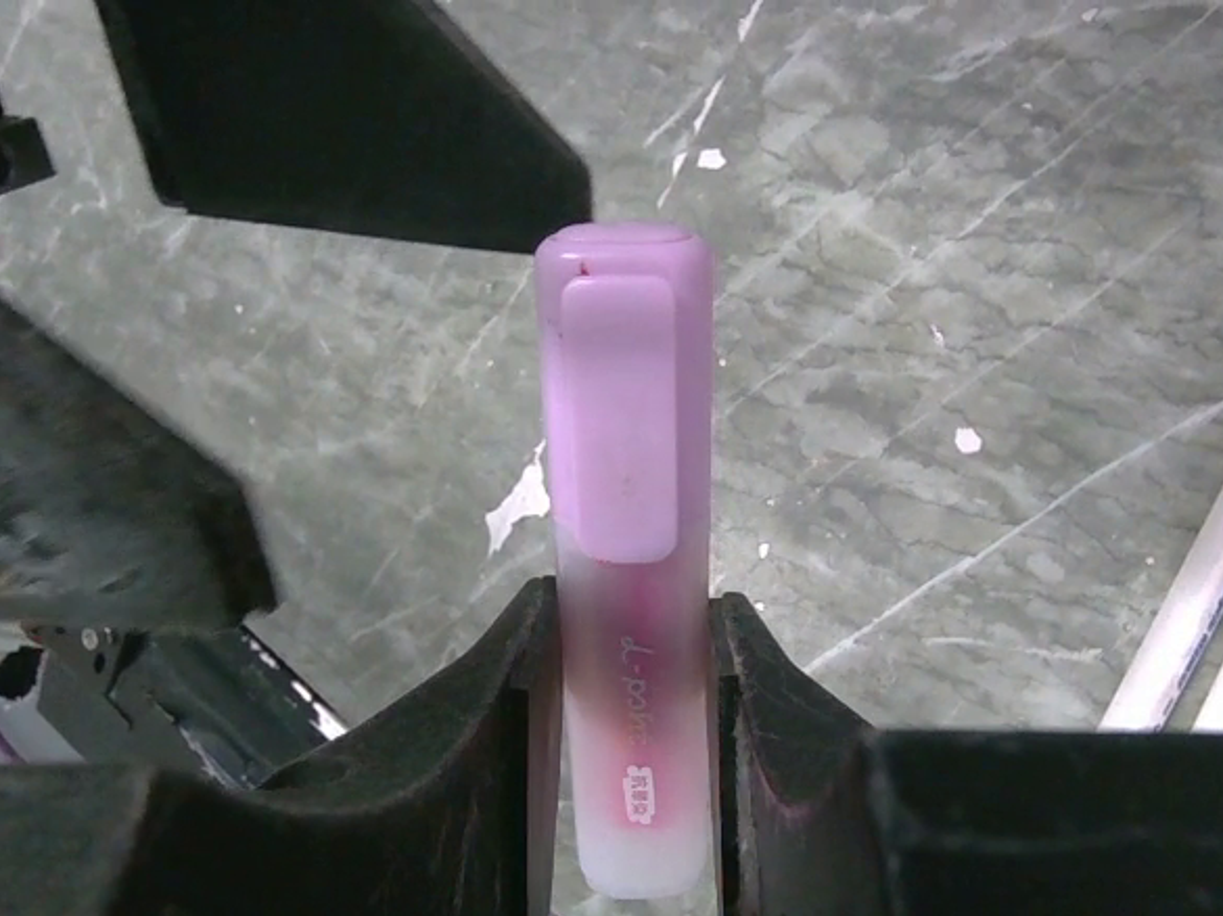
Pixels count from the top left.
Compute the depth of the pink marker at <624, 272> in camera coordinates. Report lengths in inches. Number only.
4.5
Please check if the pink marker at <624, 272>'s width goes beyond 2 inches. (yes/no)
No.
